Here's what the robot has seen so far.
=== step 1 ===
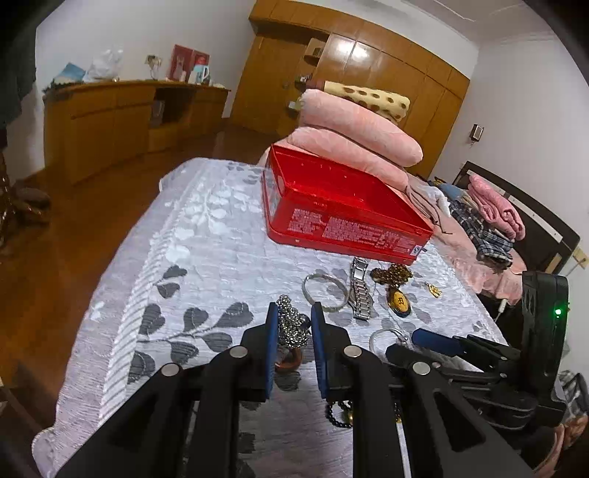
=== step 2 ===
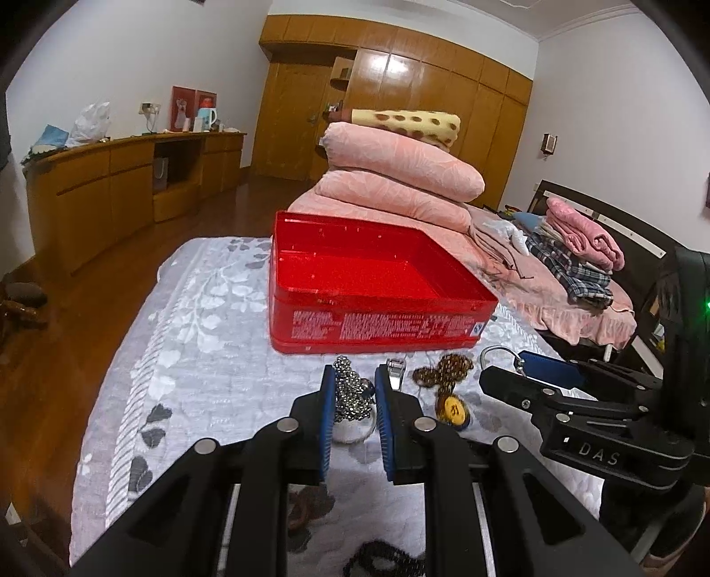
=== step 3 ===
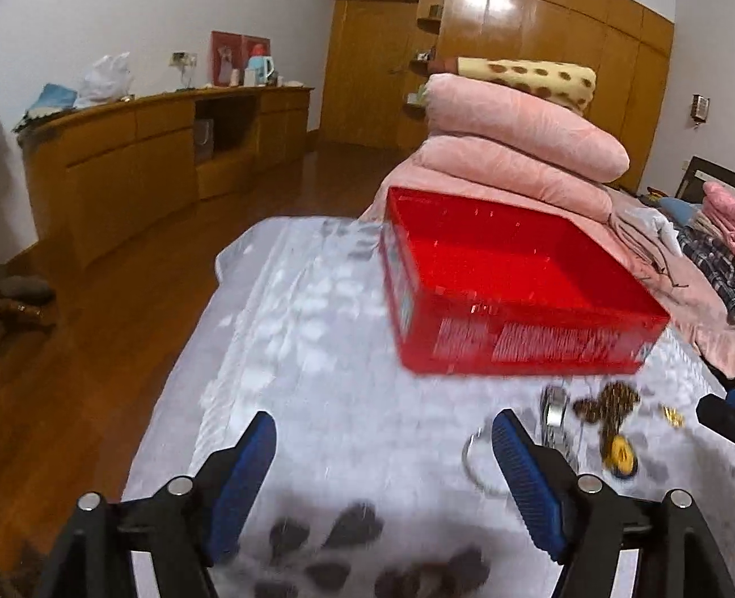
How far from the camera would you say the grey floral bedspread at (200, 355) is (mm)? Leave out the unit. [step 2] 211
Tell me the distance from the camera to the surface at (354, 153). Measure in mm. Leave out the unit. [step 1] 962
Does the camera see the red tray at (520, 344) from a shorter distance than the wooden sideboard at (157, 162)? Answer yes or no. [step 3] Yes
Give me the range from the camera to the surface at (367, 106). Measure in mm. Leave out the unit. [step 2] 2657
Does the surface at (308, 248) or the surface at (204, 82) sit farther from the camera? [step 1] surface at (204, 82)
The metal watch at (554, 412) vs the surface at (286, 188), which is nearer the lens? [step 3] metal watch at (554, 412)
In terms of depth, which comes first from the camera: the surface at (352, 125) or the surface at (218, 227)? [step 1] surface at (218, 227)
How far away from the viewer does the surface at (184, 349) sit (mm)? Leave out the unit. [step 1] 131
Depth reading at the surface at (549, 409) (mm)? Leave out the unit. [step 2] 100
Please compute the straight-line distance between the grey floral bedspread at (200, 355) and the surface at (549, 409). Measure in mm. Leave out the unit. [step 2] 257
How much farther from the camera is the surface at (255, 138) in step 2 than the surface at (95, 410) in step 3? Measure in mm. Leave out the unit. 2632
